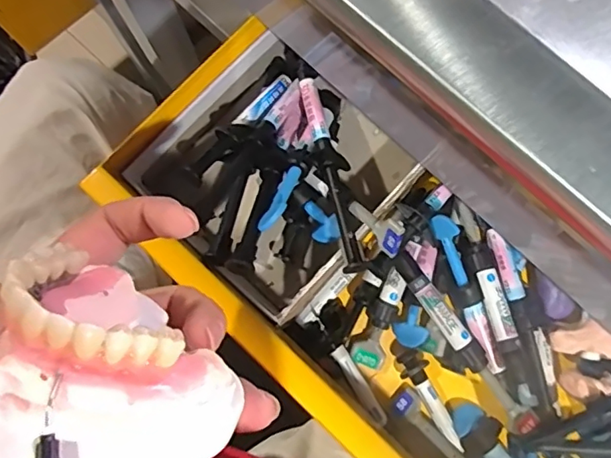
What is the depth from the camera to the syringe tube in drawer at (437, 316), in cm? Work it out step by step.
Opposite edges: (397, 256), (481, 370)
Actual size across the view ≈ 8.1 cm
Size in the image = √((481 - 397)² + (370 - 256)²) = 142 px
Focal length ≈ 530 px
Distance from the camera = focal length × actual size / size in the image = 530 × 8.1 / 142 = 30.2 cm
